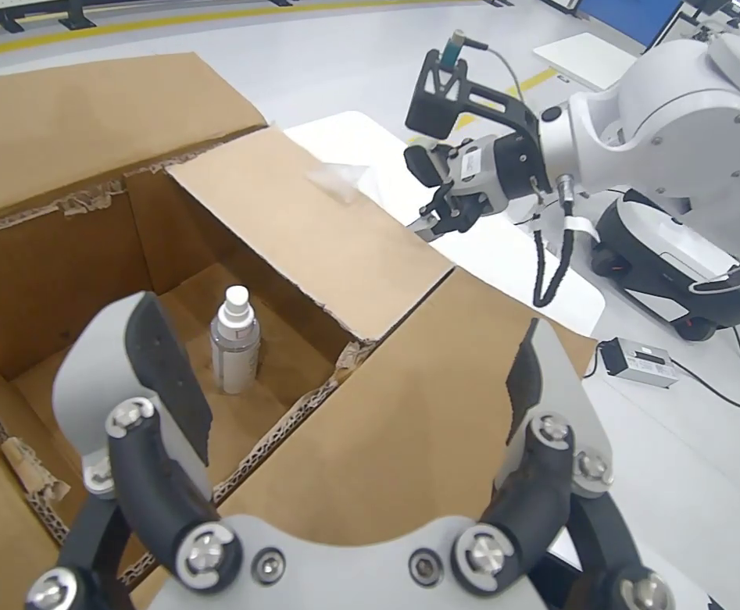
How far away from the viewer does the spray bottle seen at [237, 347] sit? Around 283 millimetres
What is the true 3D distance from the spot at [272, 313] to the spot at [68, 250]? Around 199 millimetres
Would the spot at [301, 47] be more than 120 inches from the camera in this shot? No
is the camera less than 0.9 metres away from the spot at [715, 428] No
